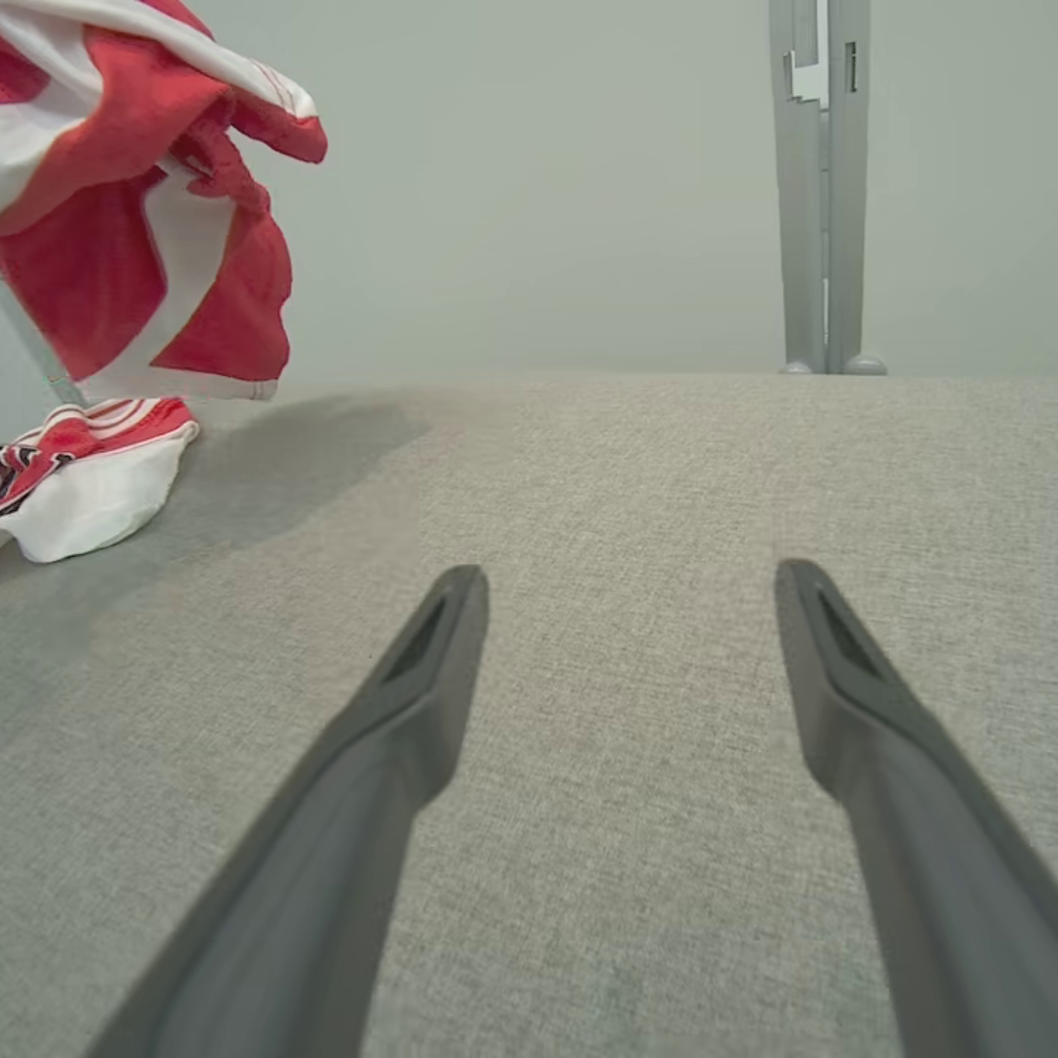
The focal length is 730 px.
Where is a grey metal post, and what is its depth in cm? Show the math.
Location: (823, 178)
Edge pixels: (778, 189), (867, 185)
Apparent size = √((867 − 778)² + (189 − 185)²) = 89 px
Real size ≈ 7.5 cm
Depth = focal length × real size / apparent size = 730 × 7.5 / 89 = 61.5 cm
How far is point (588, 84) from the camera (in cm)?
64.4
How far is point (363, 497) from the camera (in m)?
0.347
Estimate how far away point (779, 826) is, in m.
0.174
